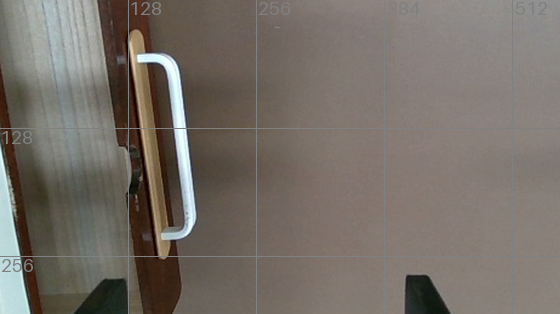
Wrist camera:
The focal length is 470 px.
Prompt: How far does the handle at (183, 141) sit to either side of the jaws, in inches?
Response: 3.4 left

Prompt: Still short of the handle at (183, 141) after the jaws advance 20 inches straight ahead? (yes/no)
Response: No.

